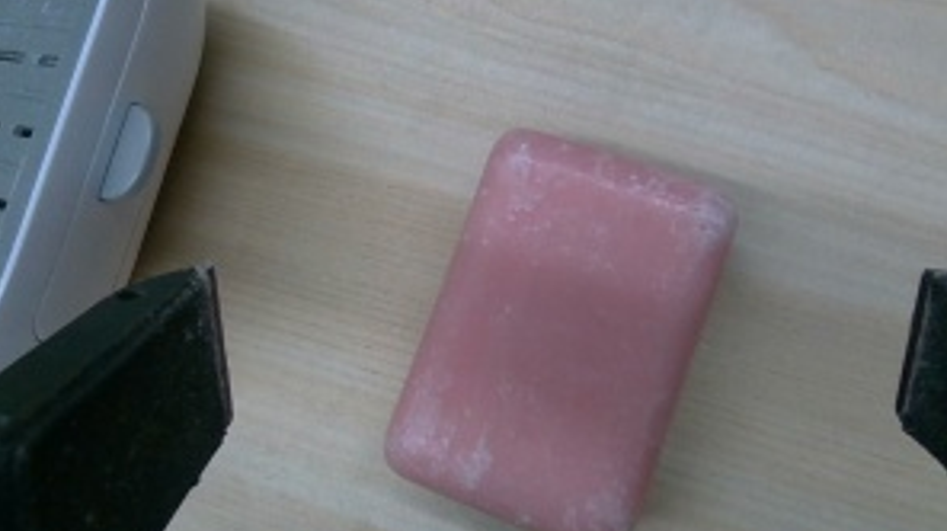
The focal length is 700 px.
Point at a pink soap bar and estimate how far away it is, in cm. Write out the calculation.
Pixel: (532, 414)
Opposite edges: (496, 517), (629, 160)
Size in the image = sqrt((629 - 496)**2 + (517 - 160)**2) = 381 px
True size ~ 7.4 cm
Distance from the camera = focal length * true size / size in the image = 700 * 7.4 / 381 = 13.6 cm
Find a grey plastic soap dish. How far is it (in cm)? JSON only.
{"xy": [1, 126], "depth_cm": 15.3}
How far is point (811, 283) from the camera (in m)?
0.159
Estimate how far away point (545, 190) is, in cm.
13.9
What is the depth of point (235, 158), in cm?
18.3
